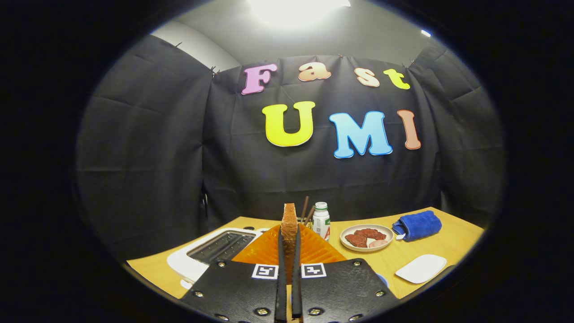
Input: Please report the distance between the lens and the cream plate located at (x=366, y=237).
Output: About 0.454 meters
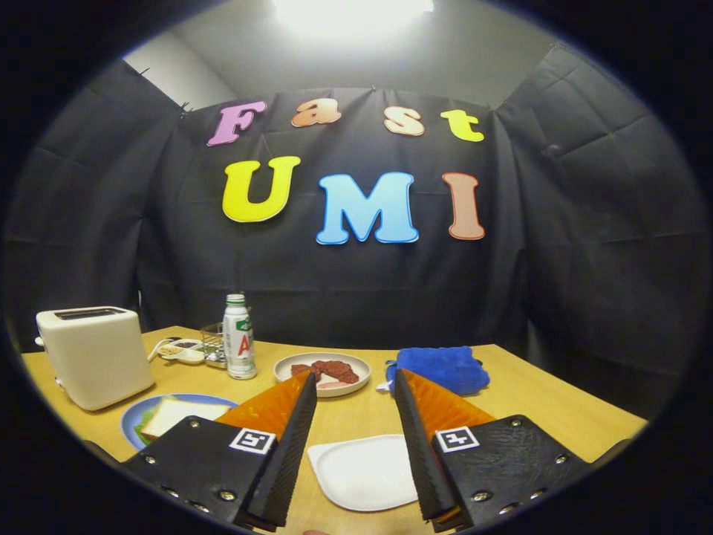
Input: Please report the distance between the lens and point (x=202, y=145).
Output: About 0.866 meters
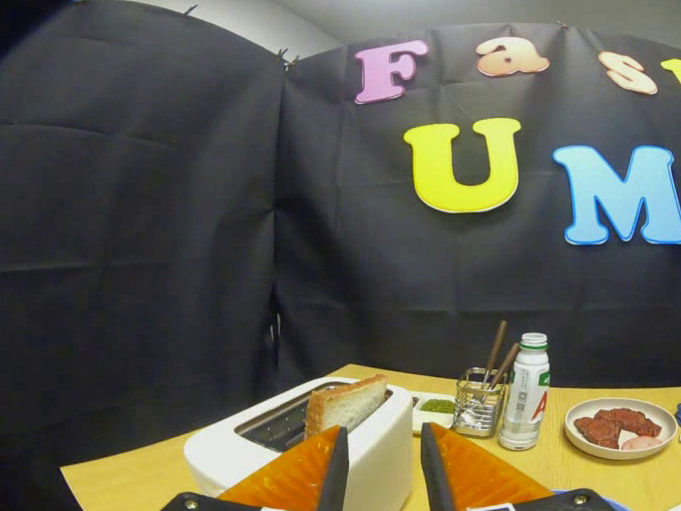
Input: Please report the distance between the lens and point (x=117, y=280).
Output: About 0.680 meters
